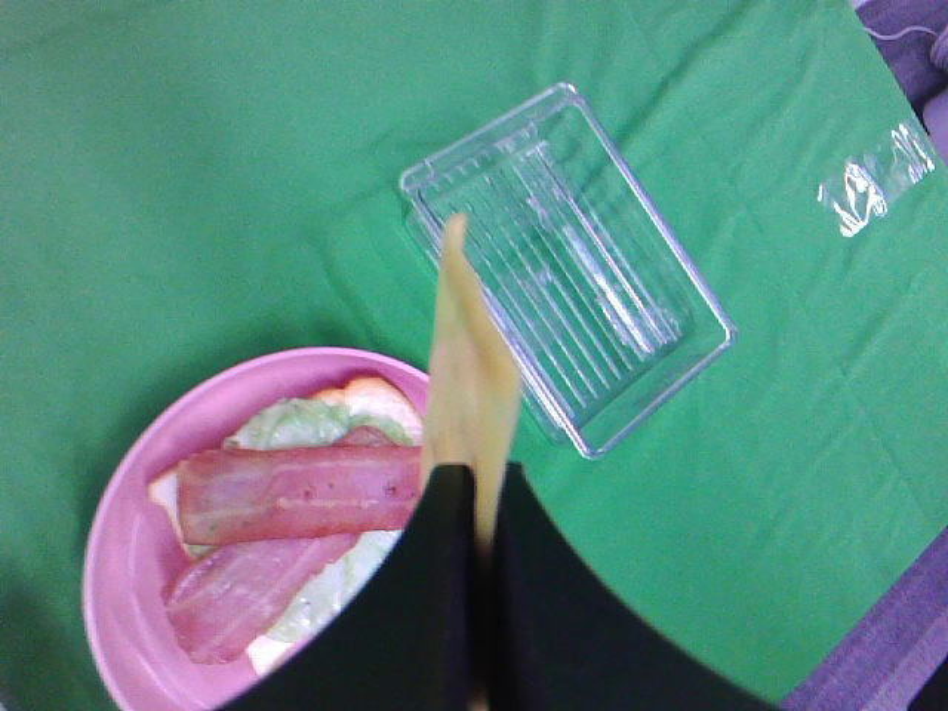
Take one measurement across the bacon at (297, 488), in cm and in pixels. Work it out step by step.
True size ≈ 4.2 cm
Opposite edges: (296, 448), (300, 536)
Apparent size = √((300 − 296)² + (536 − 448)²) = 88 px
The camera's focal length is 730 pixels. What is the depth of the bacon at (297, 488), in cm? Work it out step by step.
Distance = focal length × true size / apparent size = 730 × 4.2 / 88 = 34.8 cm
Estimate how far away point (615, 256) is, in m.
0.49
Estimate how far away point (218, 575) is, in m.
0.34
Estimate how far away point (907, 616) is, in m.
1.54
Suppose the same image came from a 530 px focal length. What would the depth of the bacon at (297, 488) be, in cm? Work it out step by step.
Distance = focal length × true size / apparent size = 530 × 4.2 / 88 = 25.3 cm
